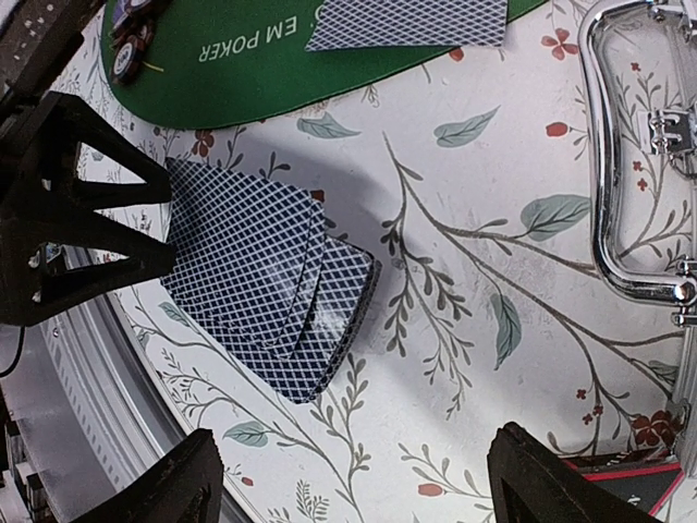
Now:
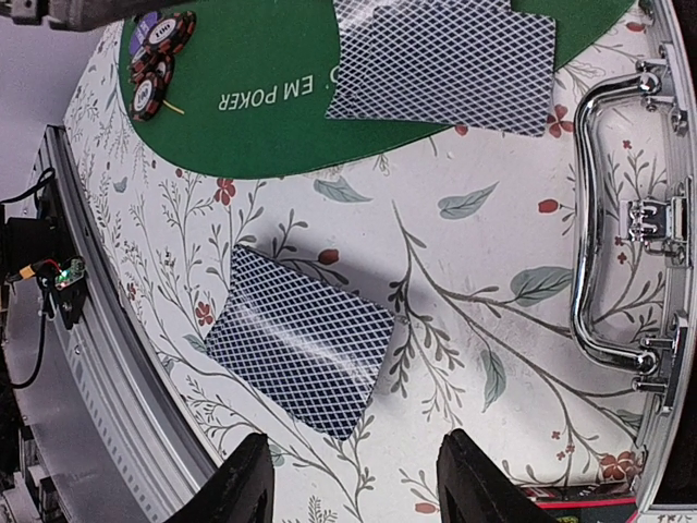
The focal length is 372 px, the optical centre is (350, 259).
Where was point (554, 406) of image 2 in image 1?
[578, 359]
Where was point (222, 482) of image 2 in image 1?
on the gripper
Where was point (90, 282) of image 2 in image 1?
[68, 258]
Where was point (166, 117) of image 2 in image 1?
[145, 77]
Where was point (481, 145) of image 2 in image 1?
[479, 69]
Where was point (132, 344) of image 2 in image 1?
[108, 321]
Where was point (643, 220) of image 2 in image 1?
[665, 130]
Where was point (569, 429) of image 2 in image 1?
[596, 387]
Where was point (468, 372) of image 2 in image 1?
[477, 321]
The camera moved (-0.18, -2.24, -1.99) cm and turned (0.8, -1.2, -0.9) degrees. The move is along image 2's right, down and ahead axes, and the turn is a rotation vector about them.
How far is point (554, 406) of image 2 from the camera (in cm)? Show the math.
In image 1: (578, 359)
Lens distortion: too large to triangulate
Estimated depth: about 12.7 cm
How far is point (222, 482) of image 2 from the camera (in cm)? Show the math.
In image 1: it moves with the camera, so can't triangulate
Estimated depth: about 6.7 cm
